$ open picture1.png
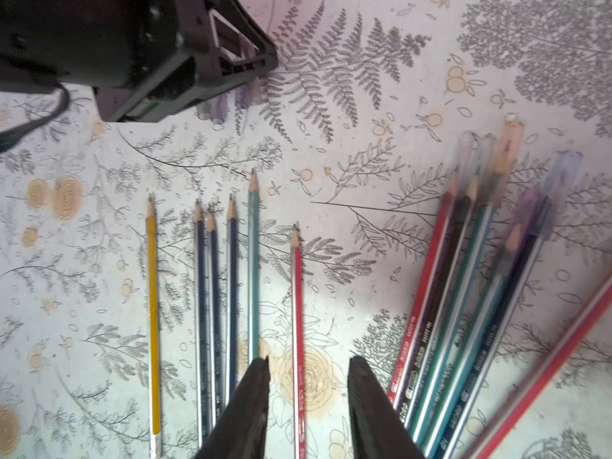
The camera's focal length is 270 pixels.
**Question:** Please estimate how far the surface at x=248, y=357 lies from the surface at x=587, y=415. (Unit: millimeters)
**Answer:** 189

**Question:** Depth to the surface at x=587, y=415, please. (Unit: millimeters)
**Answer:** 138

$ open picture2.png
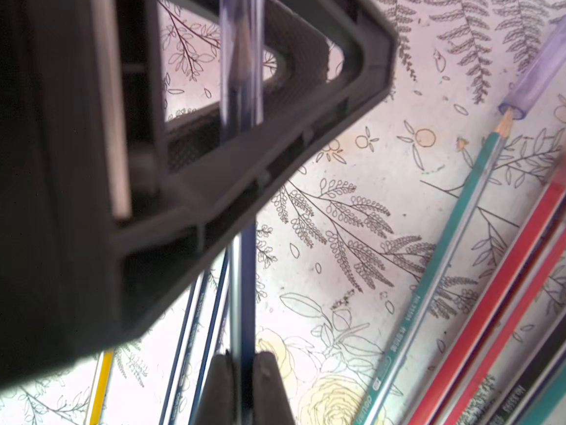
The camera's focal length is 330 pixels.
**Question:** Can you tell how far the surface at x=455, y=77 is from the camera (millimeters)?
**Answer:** 159

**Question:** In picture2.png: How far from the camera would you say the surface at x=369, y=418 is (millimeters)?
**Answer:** 153

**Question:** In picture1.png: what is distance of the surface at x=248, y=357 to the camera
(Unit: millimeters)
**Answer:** 183

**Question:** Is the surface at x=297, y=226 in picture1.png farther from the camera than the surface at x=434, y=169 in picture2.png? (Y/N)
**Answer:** Y.

